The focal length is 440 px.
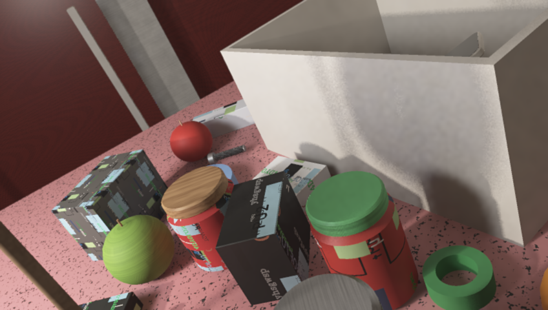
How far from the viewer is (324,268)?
0.433 meters

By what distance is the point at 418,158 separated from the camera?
15.93 inches

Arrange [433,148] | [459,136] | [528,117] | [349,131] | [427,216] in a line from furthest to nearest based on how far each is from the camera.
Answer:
[349,131], [427,216], [433,148], [459,136], [528,117]

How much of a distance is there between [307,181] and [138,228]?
0.663ft

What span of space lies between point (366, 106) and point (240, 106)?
0.394m

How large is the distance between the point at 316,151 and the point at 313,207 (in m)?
0.221

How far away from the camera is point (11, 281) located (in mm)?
664

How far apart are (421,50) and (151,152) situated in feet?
1.757

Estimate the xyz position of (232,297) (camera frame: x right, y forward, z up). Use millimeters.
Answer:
(-43, 451, -146)

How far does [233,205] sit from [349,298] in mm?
218

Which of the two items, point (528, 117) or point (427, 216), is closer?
point (528, 117)

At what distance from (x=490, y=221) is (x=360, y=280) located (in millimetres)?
189

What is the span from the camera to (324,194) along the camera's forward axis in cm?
35.2

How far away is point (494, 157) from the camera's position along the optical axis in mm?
331

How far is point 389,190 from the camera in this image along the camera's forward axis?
18.82 inches

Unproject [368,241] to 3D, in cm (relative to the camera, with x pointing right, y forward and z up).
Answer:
(6.9, 32.1, -6.4)

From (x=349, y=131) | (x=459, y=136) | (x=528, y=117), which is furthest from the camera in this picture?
(x=349, y=131)

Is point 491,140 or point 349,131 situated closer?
point 491,140

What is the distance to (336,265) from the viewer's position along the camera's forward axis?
1.132 ft

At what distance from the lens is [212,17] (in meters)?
2.791

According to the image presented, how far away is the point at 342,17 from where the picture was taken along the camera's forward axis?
702 millimetres

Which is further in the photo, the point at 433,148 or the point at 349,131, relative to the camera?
the point at 349,131

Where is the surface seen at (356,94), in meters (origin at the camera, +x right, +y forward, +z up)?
(0.079, 0.421, 0.058)
